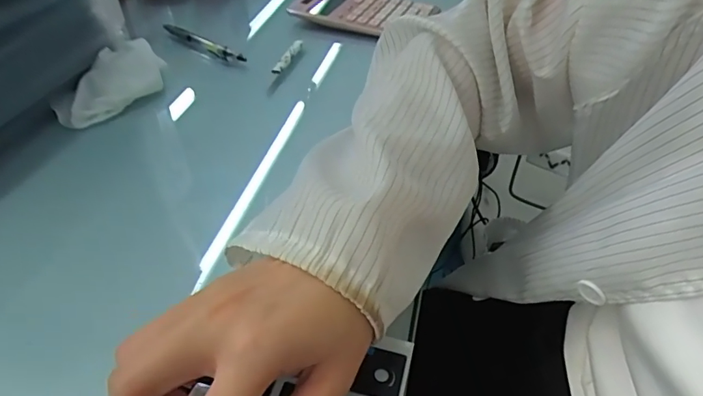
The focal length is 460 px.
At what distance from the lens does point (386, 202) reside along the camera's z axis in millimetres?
230

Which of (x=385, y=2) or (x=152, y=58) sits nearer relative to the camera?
(x=152, y=58)

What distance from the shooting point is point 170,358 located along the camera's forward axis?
190 mm

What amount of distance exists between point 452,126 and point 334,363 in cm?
15.2

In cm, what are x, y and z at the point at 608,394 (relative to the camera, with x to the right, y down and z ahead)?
(15.9, 12.1, 28.7)

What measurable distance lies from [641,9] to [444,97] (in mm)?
110

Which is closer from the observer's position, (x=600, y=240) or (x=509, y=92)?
(x=600, y=240)

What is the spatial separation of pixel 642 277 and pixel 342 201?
15.9cm

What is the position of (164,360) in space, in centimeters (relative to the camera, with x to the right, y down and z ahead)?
(-7.7, 6.7, 19.0)

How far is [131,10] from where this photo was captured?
0.672m

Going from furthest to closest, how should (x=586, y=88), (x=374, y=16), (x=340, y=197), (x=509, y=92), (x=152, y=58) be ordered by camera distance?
(x=374, y=16), (x=152, y=58), (x=509, y=92), (x=586, y=88), (x=340, y=197)

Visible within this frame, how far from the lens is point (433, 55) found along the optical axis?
0.305 meters

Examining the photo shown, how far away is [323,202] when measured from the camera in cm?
23.5

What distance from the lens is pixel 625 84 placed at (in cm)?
26.9

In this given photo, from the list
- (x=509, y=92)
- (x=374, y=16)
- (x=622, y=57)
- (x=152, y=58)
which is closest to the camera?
(x=622, y=57)

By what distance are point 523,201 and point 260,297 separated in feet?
2.549

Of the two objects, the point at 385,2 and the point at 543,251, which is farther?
the point at 385,2

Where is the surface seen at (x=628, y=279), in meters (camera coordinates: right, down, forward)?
(0.147, 0.043, 0.245)

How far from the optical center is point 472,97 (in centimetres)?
30.7

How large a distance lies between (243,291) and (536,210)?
792 mm

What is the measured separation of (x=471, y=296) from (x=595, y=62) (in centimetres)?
23.2

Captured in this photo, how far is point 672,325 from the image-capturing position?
0.732 ft

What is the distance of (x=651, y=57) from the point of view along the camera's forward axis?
0.251m
